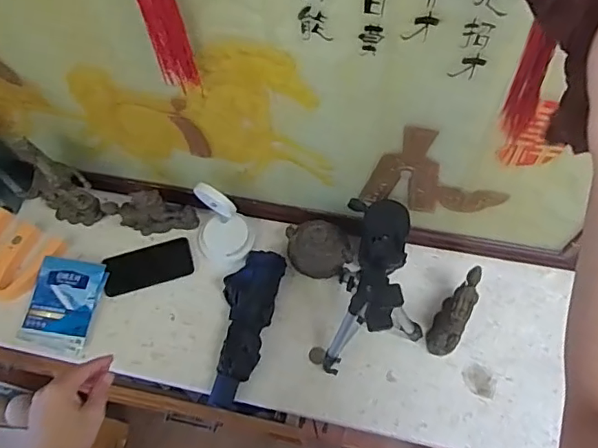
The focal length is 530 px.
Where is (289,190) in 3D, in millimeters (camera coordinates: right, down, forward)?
(-16, -57, 907)

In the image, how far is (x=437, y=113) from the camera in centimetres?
65.8

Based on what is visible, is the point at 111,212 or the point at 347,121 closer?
the point at 347,121

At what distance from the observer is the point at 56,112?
2.768 ft

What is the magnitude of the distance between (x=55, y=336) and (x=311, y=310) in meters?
0.433

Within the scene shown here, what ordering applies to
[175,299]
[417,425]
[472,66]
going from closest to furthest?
[472,66] → [417,425] → [175,299]

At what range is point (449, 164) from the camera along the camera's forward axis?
29.49 inches

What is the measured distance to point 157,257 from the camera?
991 mm

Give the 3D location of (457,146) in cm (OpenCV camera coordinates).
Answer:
(21.0, -10.4, 70.5)

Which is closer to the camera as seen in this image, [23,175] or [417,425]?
[417,425]

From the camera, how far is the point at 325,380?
2.821ft

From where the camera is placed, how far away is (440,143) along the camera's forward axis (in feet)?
2.320

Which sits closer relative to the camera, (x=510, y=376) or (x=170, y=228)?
(x=510, y=376)

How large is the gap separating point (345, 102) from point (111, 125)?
1.313 ft

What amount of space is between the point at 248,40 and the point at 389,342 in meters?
0.530

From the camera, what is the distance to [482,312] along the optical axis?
898 millimetres

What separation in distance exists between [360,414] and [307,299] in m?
0.206

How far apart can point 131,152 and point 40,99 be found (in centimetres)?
16.0

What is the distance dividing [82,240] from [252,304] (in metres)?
0.366

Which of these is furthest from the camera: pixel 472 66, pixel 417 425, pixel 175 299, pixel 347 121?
pixel 175 299

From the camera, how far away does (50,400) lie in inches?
20.96

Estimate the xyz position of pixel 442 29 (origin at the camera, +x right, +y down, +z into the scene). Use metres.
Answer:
(0.145, -0.197, 0.540)

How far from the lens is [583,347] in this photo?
41.0 cm
